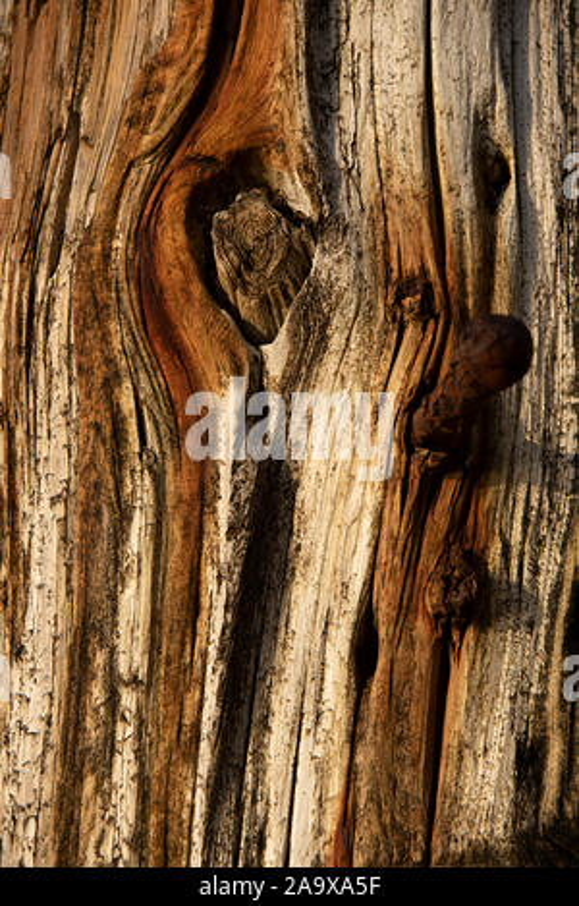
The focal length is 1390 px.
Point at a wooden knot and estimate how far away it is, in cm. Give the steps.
Location: (259, 261)
Edges: (251, 190), (269, 340)
Apparent size = √((269 − 251)² + (340 − 190)²) = 151 px
Actual size ≈ 6.3 cm
Distance = focal length × actual size / apparent size = 1390 × 6.3 / 151 = 58.0 cm
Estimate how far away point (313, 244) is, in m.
0.58
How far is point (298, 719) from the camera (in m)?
0.57
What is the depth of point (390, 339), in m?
0.57
